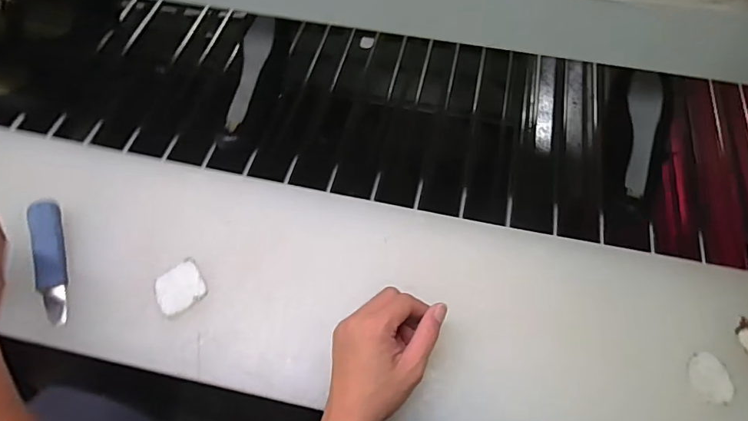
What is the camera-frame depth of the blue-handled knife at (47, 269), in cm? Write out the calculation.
Edge pixels: (42, 200), (58, 325)
Physical size across the view ≈ 14.4 cm
Size in pixels = √((58 - 42)² + (325 - 200)²) = 126 px
Focal length ≈ 450 px
Distance = focal length · physical size / size in pixels = 450 · 14.4 / 126 = 51.4 cm
